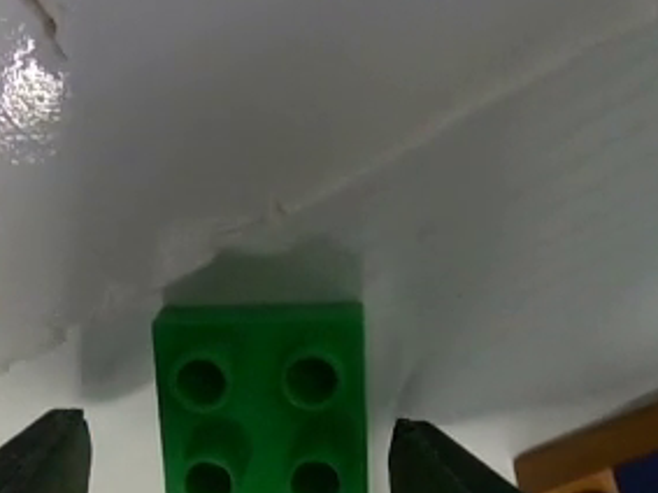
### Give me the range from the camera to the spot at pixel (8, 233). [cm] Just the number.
12.5

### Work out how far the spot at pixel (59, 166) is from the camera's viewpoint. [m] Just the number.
0.119

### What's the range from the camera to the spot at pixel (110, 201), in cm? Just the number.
12.3

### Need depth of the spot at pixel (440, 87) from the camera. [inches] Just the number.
4.6

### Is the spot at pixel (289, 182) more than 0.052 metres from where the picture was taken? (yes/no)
yes

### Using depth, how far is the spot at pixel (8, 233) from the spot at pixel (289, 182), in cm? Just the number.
4.0

